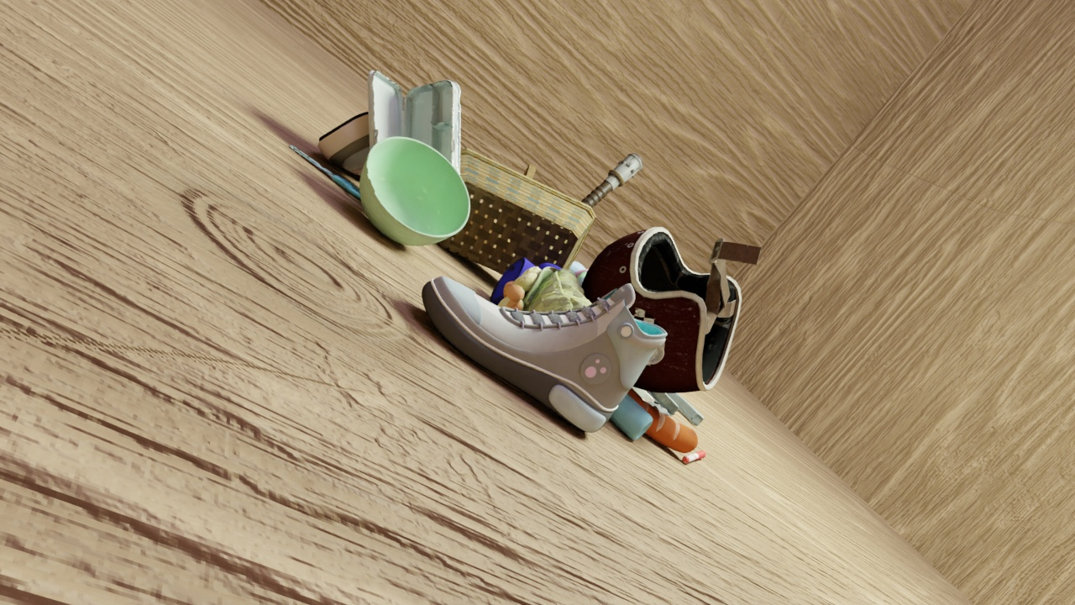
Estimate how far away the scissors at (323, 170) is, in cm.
105.4
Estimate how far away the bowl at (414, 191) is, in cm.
100.4
